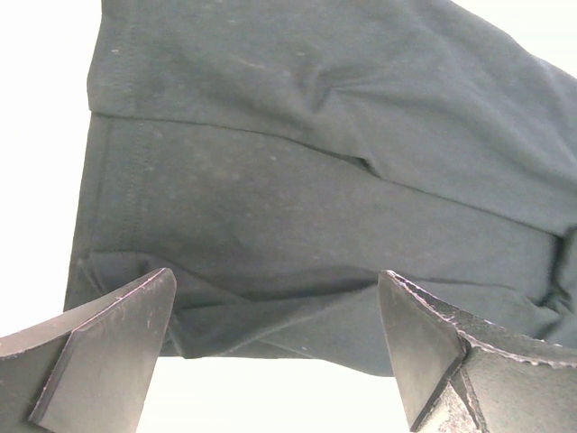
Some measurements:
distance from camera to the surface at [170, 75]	0.18 m
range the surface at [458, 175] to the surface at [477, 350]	0.23 m
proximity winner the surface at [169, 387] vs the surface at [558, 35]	the surface at [169, 387]
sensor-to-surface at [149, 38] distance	0.18 m
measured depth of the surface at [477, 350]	0.07 m
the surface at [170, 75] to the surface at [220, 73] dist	0.03 m
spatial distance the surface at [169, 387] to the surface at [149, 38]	0.19 m
